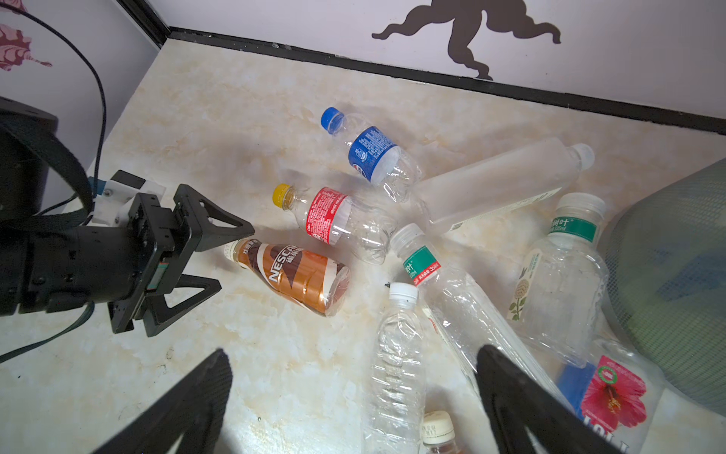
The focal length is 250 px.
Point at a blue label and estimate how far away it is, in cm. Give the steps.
Location: (371, 144)
Edges: (355, 140), (379, 159)
Size in pixels = sqrt((379 - 355)**2 + (159 - 140)**2) = 31 px
Real size ~ 3.8 cm
Depth = focal length * real size / size in pixels = 250 * 3.8 / 31 = 30.6 cm
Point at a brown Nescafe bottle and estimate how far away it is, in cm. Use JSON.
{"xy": [306, 276], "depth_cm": 27.0}
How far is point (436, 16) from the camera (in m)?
0.35
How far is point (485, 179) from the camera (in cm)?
28.7
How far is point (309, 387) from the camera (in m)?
0.30
